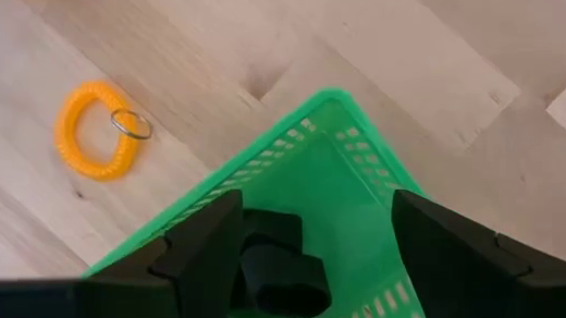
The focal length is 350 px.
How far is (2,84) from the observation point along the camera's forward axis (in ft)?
0.678

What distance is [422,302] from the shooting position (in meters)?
0.090

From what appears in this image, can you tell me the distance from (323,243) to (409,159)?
65 millimetres

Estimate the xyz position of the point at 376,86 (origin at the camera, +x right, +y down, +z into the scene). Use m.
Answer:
(0.049, -0.038, 0.184)

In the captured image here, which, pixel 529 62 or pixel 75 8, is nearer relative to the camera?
pixel 529 62

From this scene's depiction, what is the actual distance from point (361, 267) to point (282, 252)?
51mm

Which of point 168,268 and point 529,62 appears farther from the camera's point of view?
point 529,62

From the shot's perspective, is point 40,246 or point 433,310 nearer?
point 433,310

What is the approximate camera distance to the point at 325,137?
187mm

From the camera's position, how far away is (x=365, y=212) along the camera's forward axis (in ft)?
0.625

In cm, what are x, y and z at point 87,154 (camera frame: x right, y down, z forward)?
(-11.3, -0.3, 20.5)

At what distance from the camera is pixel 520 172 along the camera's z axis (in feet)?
0.596

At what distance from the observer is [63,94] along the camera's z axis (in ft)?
0.667

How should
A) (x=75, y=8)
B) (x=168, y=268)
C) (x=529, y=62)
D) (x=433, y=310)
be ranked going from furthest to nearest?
(x=75, y=8) → (x=529, y=62) → (x=433, y=310) → (x=168, y=268)

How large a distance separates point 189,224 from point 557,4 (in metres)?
0.205

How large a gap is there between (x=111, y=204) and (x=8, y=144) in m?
0.072

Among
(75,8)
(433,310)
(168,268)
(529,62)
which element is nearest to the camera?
(168,268)

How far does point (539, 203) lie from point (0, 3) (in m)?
0.318

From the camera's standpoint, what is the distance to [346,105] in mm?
130

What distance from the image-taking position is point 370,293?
0.195 metres

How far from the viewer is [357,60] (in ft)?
0.604

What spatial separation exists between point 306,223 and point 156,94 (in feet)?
0.361

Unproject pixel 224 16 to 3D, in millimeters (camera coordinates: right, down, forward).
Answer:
(-31, -77, 189)
